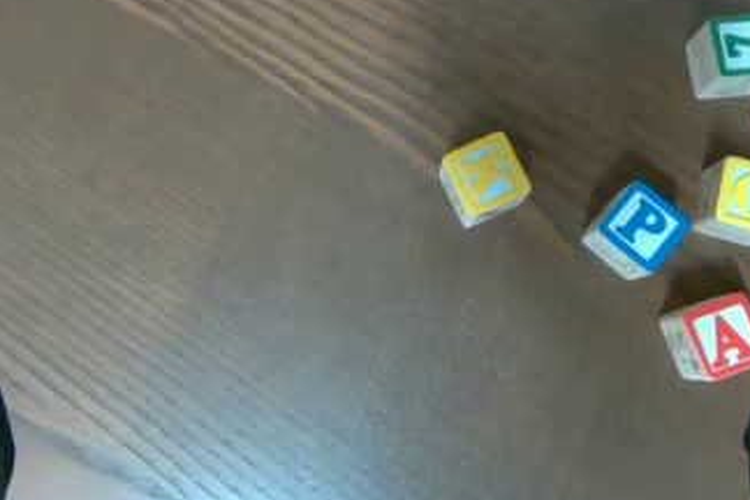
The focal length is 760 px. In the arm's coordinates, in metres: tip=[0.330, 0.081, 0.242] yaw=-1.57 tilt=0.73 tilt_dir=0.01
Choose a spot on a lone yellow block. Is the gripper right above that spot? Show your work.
Lone yellow block: at (489, 177)
Going straight down, the gripper lands at: (372, 390)
Offset right in the image ~ 0.050 m
Offset up in the image ~ 0.091 m
Image right, in the arm's axes = (cos(yaw), sin(yaw)) = (cos(-1.57), sin(-1.57)) = (0.001, -1.000)
Image up, in the arm's axes = (-sin(yaw), cos(yaw)) = (1.000, 0.001)
Move = offset right * image right + offset up * image up = 0.050 * (0.001, -1.000) + 0.091 * (1.000, 0.001) = (0.091, -0.050) m
New position = tip + move = (0.330, 0.081) + (0.091, -0.050) = (0.421, 0.031) m
Length of the move = sqrt(0.091**2 + (-0.050)**2) = 0.104 m
Lined up (within 0.02 m)? 0.104 >= 0.02, so no
